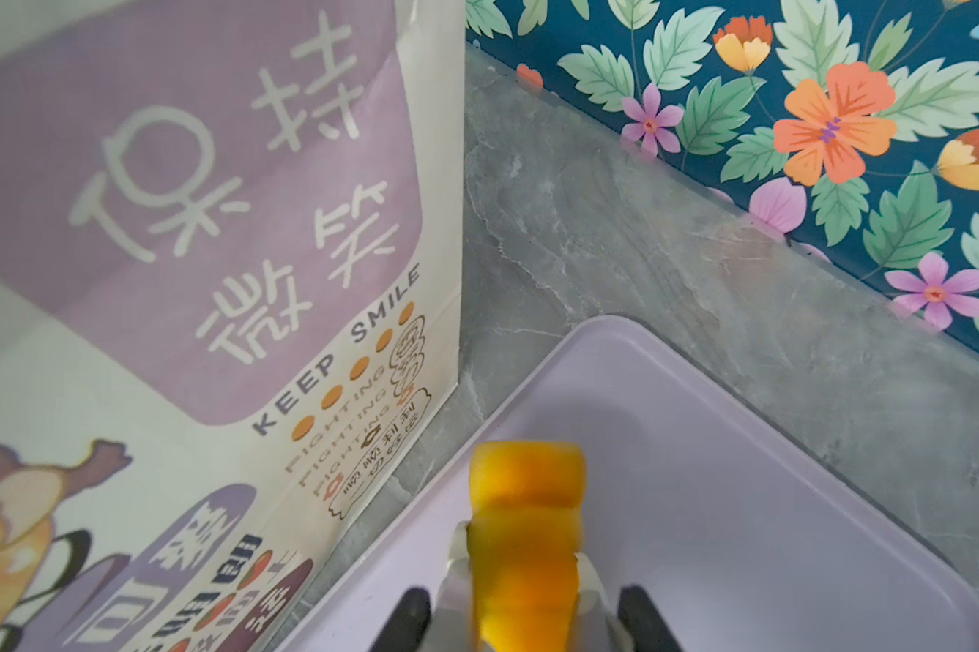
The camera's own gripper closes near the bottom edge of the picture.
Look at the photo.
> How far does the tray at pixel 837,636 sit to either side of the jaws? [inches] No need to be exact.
7 right
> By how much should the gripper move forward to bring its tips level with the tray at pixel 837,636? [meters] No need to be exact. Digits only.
0.10
